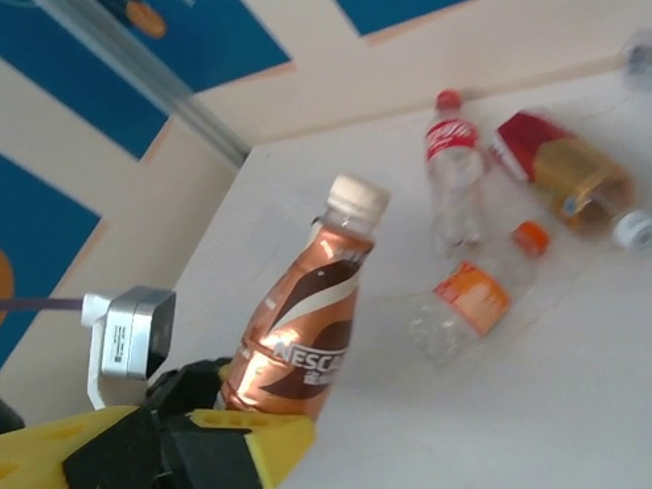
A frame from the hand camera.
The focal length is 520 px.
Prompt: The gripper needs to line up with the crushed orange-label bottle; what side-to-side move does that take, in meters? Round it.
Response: The lateral shift required before the jaws line up with the crushed orange-label bottle is 0.05 m right.

